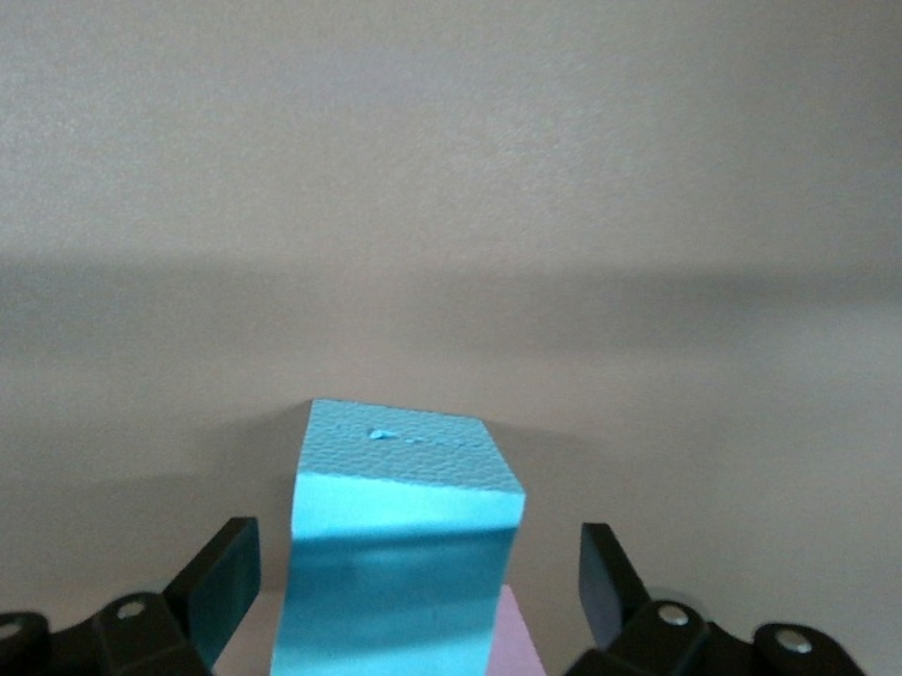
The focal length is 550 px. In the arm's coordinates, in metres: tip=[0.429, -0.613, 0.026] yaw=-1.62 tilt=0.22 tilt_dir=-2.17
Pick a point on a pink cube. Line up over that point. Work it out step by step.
Pink cube: at (516, 642)
Going straight down, the gripper lands at: (421, 550)
Error right in the picture: about 0.032 m
Error up in the picture: about -0.042 m
Picture right, in the arm's axes = (cos(yaw), sin(yaw)) = (cos(-1.62), sin(-1.62)) = (-0.049, -0.999)
Picture up, in the arm's axes = (-sin(yaw), cos(yaw)) = (0.999, -0.049)
Move = error right * picture right + error up * picture up = 0.032 * (-0.049, -0.999) + (-0.042) * (0.999, -0.049) = (-0.044, -0.030) m
Target = tip + move = (0.429, -0.613) + (-0.044, -0.030) = (0.385, -0.643) m
Distance to move = sqrt((-0.044)^2 + (-0.030)^2) = 0.053 m
Lined up to begin with (within 0.02 m)? 0.053 >= 0.02, so no
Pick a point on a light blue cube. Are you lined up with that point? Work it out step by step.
Light blue cube: at (402, 542)
Going straight down, the gripper lands at: (421, 550)
Error right in the picture: about -0.007 m
Error up in the picture: about 0.018 m
Picture right, in the arm's axes = (cos(yaw), sin(yaw)) = (cos(-1.62), sin(-1.62)) = (-0.049, -0.999)
Picture up, in the arm's axes = (-sin(yaw), cos(yaw)) = (0.999, -0.049)
Move = error right * picture right + error up * picture up = -0.007 * (-0.049, -0.999) + 0.018 * (0.999, -0.049) = (0.018, 0.006) m
Target = tip + move = (0.429, -0.613) + (0.018, 0.006) = (0.447, -0.607) m
Distance to move = sqrt(0.018^2 + 0.006^2) = 0.019 m
Lined up (within 0.02 m)? 0.019 < 0.02, so yes
